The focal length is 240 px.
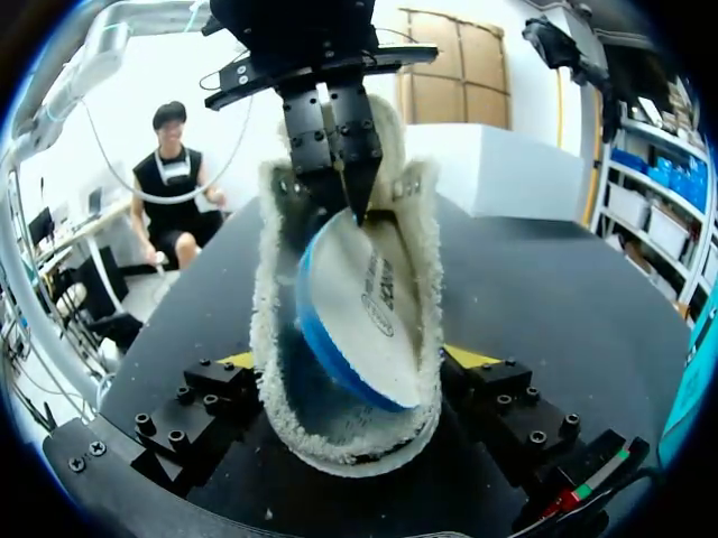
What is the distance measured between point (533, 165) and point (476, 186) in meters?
0.124

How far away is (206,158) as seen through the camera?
1.280 metres

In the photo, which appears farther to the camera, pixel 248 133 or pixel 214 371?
pixel 248 133

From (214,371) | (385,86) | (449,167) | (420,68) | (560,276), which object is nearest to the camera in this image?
(214,371)

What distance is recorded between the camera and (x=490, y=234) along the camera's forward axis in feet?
0.894

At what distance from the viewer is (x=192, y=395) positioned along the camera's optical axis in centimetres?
6.1

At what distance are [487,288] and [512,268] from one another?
53 mm

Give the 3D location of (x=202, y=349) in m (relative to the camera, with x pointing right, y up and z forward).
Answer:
(-0.108, -0.057, 0.129)

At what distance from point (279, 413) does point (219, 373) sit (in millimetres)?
28

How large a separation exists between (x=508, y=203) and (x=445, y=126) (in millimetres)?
177

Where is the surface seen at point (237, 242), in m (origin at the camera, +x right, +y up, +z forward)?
(-0.157, 0.029, 0.275)

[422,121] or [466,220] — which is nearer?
[466,220]

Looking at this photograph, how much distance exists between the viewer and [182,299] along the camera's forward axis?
17.5 centimetres

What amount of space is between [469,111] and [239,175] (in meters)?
1.557

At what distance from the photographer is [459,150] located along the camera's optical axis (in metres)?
0.333

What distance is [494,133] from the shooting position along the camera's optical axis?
26.0cm

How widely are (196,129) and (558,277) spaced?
1.909 m

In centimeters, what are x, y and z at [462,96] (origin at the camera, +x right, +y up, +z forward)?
(63.2, 104.1, 109.2)

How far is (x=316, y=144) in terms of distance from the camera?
0.121 metres

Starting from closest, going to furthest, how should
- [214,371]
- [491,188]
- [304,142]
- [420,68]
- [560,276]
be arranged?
1. [214,371]
2. [304,142]
3. [560,276]
4. [491,188]
5. [420,68]

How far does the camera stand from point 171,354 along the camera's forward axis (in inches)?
4.74

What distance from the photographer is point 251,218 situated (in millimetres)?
355
